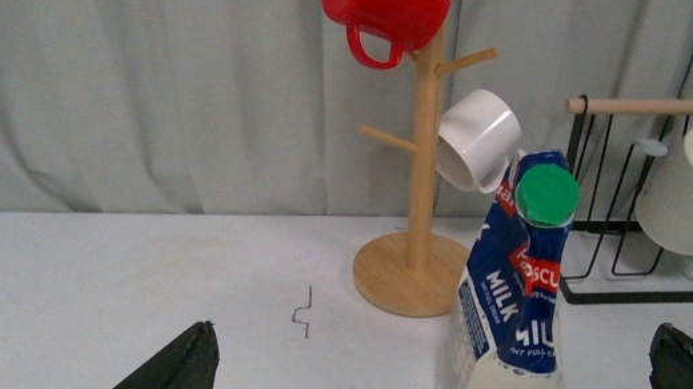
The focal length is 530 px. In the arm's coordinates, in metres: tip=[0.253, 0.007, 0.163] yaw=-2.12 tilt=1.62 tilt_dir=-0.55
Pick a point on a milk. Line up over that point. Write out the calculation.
Milk: pixel (509, 329)
Going straight down, the gripper lands: below the image
Error right in the image ≈ 0.070 m
Error up in the image ≈ 0.150 m
Image right, in the arm's axes = (cos(yaw), sin(yaw)) = (cos(-2.12), sin(-2.12)) = (-0.522, -0.853)
Image up, in the arm's axes = (-sin(yaw), cos(yaw)) = (0.853, -0.522)
Move = error right · image right + error up · image up = 0.070 · (-0.522, -0.853) + 0.150 · (0.853, -0.522) = (0.091, -0.138) m
New position = tip + move = (0.253, 0.007) + (0.091, -0.138) = (0.344, -0.131) m
Length of the move = √(0.091² + (-0.138)²) = 0.165 m
Lined up already (within 0.02 m)? 0.165 ≥ 0.02, so no
